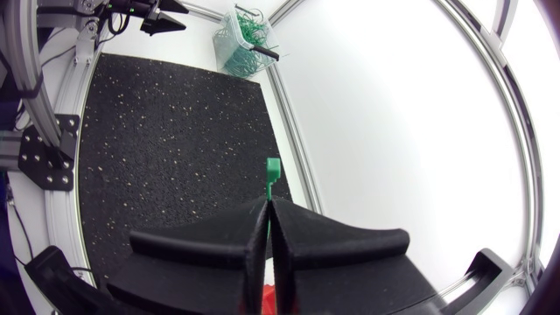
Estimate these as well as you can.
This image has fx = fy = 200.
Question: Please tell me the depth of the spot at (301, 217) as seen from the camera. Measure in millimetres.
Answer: 67 millimetres

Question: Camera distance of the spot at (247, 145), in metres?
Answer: 0.591 metres

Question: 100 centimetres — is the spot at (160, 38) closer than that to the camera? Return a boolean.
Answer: True

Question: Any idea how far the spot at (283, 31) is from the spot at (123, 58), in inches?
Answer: 28.2 inches

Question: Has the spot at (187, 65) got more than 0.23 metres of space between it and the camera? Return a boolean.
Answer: True

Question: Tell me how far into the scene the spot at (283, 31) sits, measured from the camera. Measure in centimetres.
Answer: 84.0 centimetres

